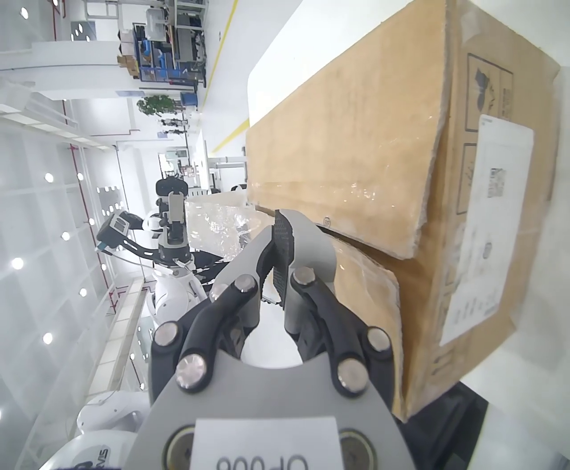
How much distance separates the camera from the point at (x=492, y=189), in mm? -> Depth: 105 millimetres.
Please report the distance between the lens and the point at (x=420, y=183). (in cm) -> 9.3 centimetres, roughly.
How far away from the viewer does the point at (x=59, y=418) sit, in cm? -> Roughly 362.2 centimetres from the viewpoint.
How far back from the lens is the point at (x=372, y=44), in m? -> 0.105 metres.
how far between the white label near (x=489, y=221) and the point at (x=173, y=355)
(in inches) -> It comes to 6.4 inches.
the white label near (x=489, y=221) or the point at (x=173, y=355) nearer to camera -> The point at (x=173, y=355), I think.
